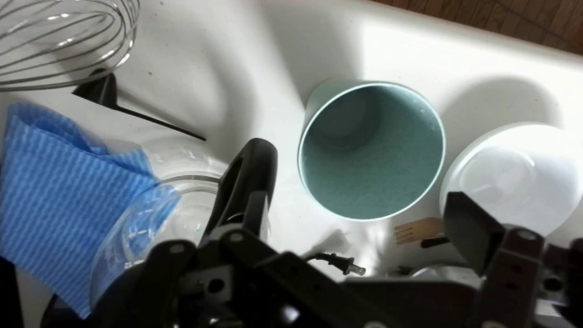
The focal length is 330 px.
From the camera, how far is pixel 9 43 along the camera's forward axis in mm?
283

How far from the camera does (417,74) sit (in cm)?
31.5

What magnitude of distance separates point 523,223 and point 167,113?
39.1 cm

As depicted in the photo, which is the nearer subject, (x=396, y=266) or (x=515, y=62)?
(x=515, y=62)

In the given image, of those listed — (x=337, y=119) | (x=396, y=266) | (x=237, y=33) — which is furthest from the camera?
(x=396, y=266)

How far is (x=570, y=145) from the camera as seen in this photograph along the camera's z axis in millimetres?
308

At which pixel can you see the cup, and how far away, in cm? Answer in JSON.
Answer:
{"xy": [364, 172], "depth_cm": 27.5}

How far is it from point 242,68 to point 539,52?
10.87 inches

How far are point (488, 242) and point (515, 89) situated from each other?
26.4cm

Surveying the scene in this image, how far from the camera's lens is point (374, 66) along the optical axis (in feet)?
1.02

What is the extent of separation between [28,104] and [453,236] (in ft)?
1.19

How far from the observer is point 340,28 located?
0.30m

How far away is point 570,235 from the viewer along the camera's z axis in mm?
391

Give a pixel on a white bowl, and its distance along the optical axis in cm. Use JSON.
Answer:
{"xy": [514, 178], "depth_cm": 35.3}

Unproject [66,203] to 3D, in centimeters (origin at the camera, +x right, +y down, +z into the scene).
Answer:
(-23.2, 3.8, 34.1)

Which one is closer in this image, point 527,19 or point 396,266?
point 396,266

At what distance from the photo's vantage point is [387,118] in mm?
282

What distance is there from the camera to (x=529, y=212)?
1.187 feet

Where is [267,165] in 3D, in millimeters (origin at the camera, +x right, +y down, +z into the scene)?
(-20, -1, 254)
